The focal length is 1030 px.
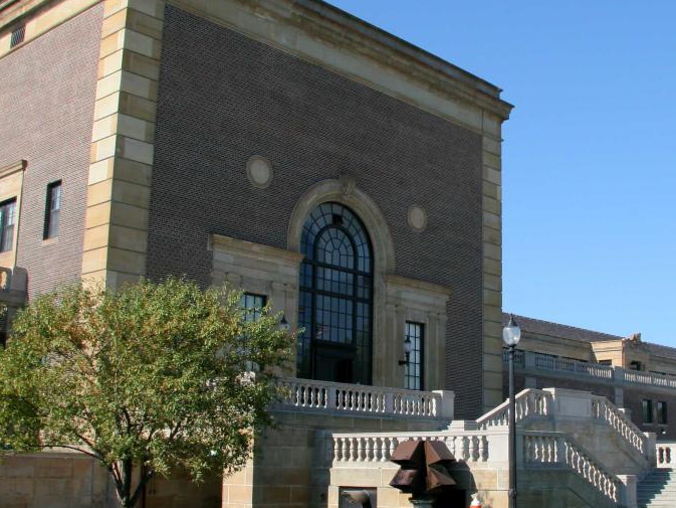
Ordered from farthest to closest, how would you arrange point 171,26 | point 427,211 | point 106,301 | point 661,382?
1. point 661,382
2. point 427,211
3. point 171,26
4. point 106,301

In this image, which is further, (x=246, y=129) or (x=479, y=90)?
(x=479, y=90)

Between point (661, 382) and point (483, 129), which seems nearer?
point (483, 129)

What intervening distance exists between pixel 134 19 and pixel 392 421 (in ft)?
43.7

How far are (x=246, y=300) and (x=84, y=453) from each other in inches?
420

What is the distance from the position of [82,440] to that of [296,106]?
16588 millimetres

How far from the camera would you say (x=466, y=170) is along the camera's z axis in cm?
3966

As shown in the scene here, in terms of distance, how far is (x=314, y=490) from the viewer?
986 inches

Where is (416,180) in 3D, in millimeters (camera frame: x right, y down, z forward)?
(2845, -2653, 37310)

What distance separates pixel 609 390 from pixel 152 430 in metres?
43.5

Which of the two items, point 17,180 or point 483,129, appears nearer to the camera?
point 17,180

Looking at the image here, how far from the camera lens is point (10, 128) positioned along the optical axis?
109 feet

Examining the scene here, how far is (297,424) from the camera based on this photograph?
2546 cm

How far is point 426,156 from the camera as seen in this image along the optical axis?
125 ft

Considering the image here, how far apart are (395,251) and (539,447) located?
13201 mm

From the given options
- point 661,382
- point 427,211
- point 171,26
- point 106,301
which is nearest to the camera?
point 106,301

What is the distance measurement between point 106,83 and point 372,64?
34.6ft

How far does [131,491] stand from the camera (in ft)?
71.8

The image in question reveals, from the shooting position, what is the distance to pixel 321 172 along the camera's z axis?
3387 centimetres

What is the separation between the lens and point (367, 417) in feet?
90.5

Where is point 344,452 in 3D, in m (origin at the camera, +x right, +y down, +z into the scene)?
(0.15, 4.79, 24.98)

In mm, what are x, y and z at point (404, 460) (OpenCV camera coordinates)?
(1434, 4453, 22188)

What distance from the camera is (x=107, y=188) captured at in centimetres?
2803
